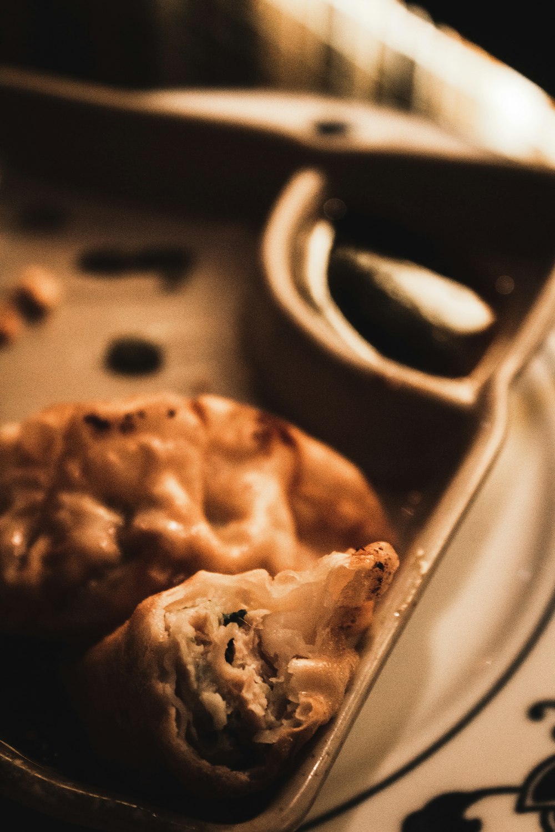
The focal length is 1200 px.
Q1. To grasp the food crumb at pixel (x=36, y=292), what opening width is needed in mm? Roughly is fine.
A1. Measured across, the food crumb at pixel (x=36, y=292) comes to 14 millimetres.

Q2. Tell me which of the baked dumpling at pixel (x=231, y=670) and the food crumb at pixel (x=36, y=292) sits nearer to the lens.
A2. Measured from the camera, the closer of the baked dumpling at pixel (x=231, y=670) and the food crumb at pixel (x=36, y=292) is the baked dumpling.

